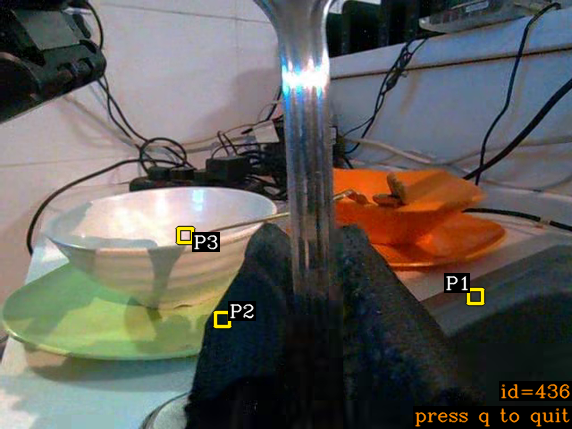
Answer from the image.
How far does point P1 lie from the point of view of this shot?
280mm.

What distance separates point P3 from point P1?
242mm.

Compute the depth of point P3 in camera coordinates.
311mm.

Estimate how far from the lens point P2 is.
64mm.

